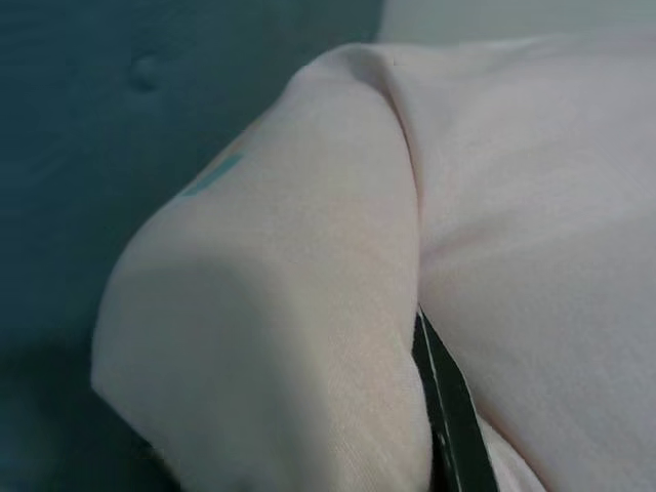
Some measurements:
Question: How much distance separates the camera from the point at [565, 375] (centimeters)?
Answer: About 8.0 centimeters

Question: Quick one: depth of the point at [465, 127] (centimeters)?
Answer: About 11.5 centimeters

Question: depth from camera for the point at [180, 407]
In centimeters, please.
Answer: About 7.1 centimeters

